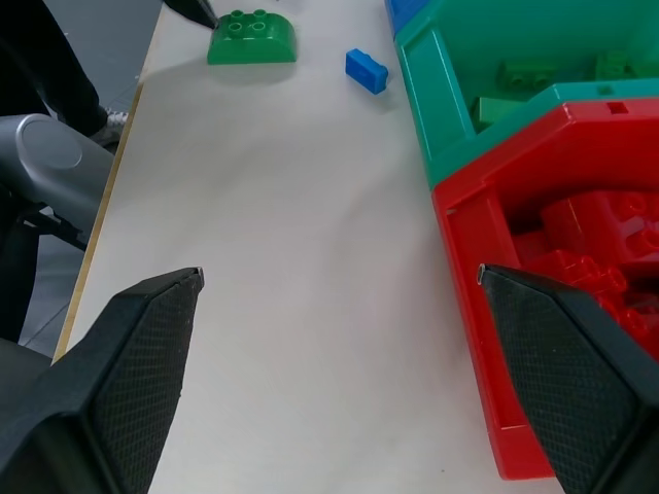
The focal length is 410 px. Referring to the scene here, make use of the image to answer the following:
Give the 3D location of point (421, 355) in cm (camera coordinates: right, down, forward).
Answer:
(4.4, 5.0, 18.2)

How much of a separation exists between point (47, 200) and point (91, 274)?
0.27 meters

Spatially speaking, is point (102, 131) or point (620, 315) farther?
point (102, 131)

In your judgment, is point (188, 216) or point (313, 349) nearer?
point (313, 349)

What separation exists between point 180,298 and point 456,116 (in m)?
0.16

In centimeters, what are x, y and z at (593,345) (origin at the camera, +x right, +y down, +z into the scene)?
(4.3, 1.6, 6.4)

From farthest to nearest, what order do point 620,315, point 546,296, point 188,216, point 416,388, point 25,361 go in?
1. point 25,361
2. point 188,216
3. point 416,388
4. point 620,315
5. point 546,296

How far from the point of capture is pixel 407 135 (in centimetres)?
25.2

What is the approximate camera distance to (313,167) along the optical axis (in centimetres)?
24.1

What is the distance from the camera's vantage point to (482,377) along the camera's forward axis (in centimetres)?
14.4

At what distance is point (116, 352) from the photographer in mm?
61

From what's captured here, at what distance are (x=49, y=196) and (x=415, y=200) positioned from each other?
0.38 m

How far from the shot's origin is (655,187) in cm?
18.3

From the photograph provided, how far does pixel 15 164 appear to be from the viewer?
1.240ft

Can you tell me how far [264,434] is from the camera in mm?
167

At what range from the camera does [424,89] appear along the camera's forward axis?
0.22 m

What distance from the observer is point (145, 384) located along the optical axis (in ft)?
0.23

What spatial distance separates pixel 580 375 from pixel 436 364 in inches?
4.67

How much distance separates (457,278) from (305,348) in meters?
0.07

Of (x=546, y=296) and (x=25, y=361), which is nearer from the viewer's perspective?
(x=546, y=296)

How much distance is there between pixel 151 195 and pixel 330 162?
0.10m

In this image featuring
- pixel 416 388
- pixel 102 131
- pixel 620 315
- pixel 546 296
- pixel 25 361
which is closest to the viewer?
pixel 546 296

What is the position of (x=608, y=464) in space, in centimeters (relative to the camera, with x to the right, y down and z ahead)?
(4.3, 3.3, 6.0)
